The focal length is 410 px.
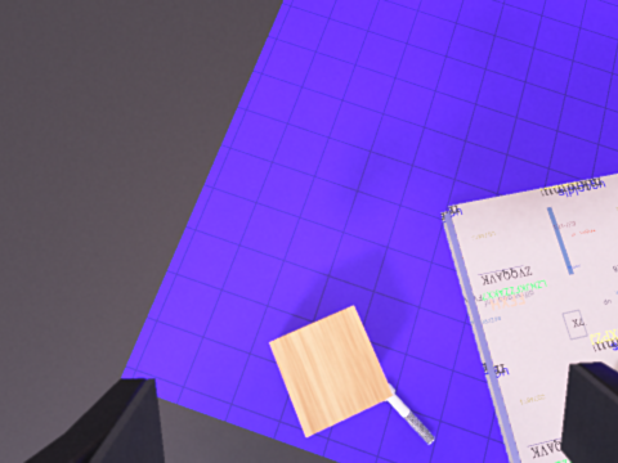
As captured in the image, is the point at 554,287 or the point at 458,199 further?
the point at 458,199

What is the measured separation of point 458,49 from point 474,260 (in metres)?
0.137

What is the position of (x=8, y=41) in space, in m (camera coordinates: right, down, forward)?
(-0.179, -0.113, 0.251)

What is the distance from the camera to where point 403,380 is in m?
0.212

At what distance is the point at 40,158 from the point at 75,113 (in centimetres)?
3.2

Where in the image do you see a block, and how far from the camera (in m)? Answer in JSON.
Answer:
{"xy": [330, 371], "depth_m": 0.162}

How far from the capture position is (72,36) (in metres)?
0.253

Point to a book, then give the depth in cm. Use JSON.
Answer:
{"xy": [583, 297], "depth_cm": 20.9}

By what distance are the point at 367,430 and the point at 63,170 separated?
0.215 metres

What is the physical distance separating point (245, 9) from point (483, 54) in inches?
5.98

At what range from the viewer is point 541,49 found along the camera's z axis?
0.258 m

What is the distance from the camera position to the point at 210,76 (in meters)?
0.249

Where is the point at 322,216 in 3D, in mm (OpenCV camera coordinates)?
(8, -8, 231)

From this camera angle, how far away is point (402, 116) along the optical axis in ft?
0.805

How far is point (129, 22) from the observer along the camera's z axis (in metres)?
0.256

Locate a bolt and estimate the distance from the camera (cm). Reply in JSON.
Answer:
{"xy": [410, 417], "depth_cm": 20.2}

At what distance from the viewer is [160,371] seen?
21.1 centimetres

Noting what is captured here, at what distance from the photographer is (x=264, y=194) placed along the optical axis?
233 millimetres
